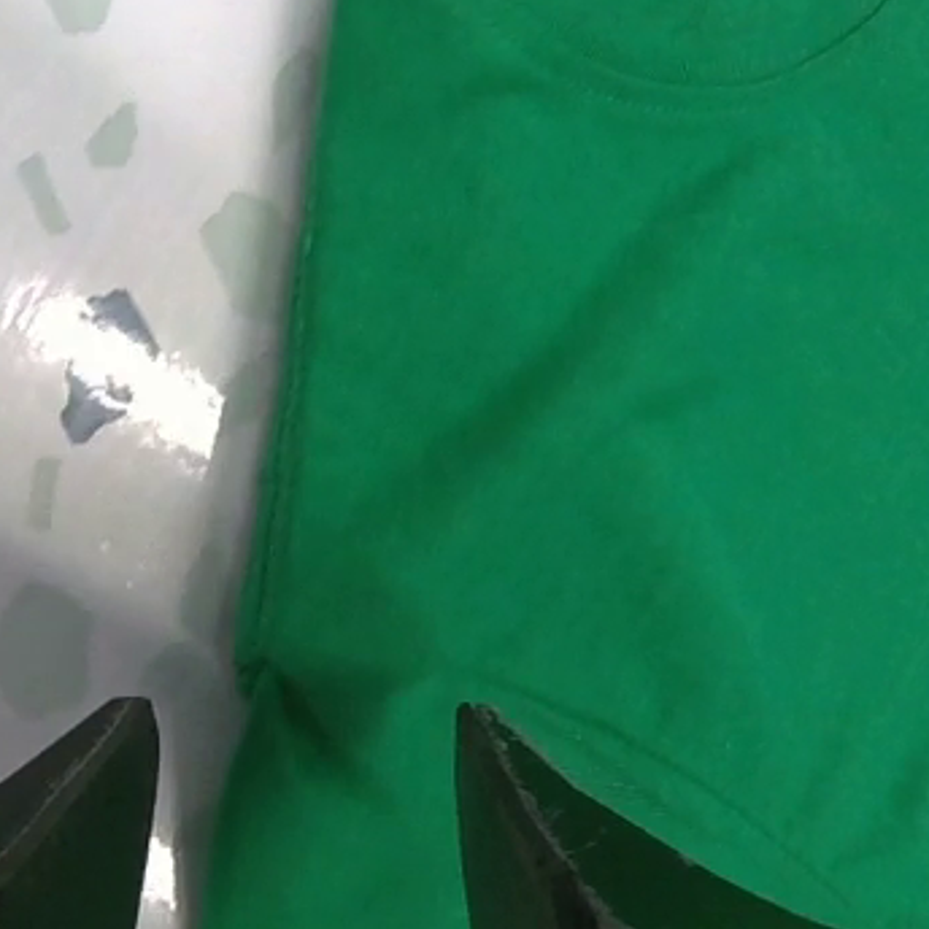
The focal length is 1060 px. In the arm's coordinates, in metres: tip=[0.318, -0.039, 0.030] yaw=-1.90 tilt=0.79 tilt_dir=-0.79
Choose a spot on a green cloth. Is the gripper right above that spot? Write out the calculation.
Green cloth: at (695, 357)
Going straight down, the gripper lands at: (255, 692)
Gap right in the picture ≈ 0.084 m
Gap up in the picture ≈ 0.053 m
Picture right, in the arm's axes = (cos(yaw), sin(yaw)) = (cos(-1.90), sin(-1.90)) = (-0.323, -0.946)
Picture up, in the arm's axes = (-sin(yaw), cos(yaw)) = (0.946, -0.323)
Move = gap right · picture right + gap up · picture up = 0.084 · (-0.323, -0.946) + 0.053 · (0.946, -0.323) = (0.023, -0.097) m
Target = tip + move = (0.318, -0.039) + (0.023, -0.097) = (0.341, -0.136) m
Distance to move = √(0.023² + (-0.097)²) = 0.100 m
Lined up (within 0.02 m)? 0.100 ≥ 0.02, so no
